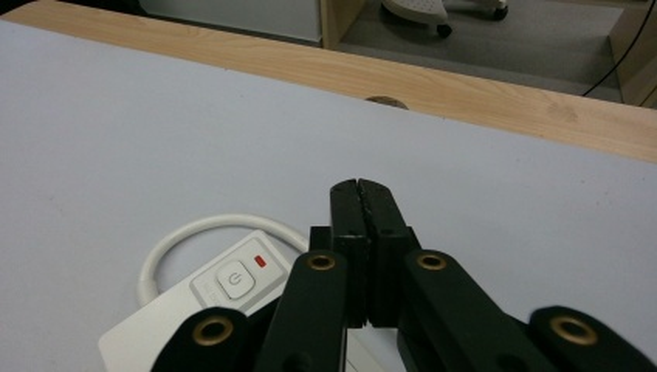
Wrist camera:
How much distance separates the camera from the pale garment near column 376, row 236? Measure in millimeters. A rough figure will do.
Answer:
I'd need a view that shows the pale garment, and this one doesn't.
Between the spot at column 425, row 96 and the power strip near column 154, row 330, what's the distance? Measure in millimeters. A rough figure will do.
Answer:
The distance is about 279 mm.
